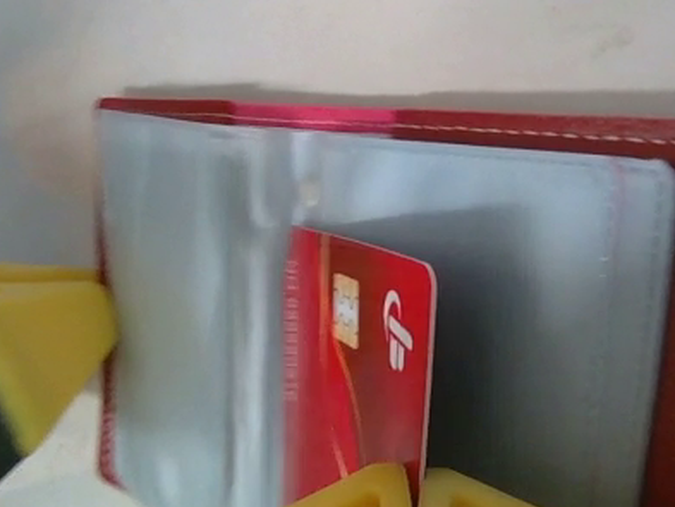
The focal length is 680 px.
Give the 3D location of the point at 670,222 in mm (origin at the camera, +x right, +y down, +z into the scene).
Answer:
(41, -4, 79)

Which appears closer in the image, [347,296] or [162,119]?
[347,296]

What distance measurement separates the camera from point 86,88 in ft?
0.65

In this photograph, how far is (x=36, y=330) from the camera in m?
0.15

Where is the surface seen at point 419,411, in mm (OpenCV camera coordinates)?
(11, 21, 88)

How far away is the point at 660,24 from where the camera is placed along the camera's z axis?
0.08 meters

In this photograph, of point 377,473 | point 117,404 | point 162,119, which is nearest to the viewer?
point 377,473

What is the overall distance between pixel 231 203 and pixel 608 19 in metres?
0.08

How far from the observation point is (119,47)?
18.5cm

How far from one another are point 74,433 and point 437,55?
17.1 centimetres

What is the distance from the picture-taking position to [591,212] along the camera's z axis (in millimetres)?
86

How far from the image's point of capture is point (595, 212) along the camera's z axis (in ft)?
0.28

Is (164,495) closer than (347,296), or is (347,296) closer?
(347,296)

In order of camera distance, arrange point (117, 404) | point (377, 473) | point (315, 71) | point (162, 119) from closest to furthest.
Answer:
1. point (377, 473)
2. point (315, 71)
3. point (162, 119)
4. point (117, 404)

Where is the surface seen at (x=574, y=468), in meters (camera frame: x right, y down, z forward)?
(0.033, 0.030, 0.090)

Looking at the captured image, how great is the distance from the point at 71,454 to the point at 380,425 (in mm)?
157

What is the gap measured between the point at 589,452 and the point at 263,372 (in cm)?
6.5

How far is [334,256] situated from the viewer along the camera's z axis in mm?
111

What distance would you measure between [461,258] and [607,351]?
26 millimetres

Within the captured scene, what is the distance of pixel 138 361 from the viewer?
0.17 meters

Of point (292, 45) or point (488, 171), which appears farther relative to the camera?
point (292, 45)

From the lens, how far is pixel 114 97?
7.41 inches

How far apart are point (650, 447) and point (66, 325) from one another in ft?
0.42
